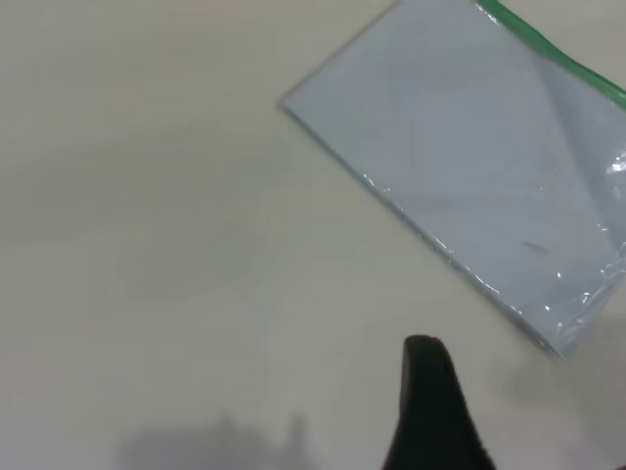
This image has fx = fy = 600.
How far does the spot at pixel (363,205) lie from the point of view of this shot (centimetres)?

50.8 cm.

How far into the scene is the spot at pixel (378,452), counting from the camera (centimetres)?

45.0 cm.

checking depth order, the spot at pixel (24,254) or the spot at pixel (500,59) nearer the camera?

The spot at pixel (24,254).

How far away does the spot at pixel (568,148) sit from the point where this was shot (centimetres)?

53.5 cm.

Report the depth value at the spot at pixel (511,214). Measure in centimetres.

51.4 cm.

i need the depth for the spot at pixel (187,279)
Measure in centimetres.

47.1 cm.

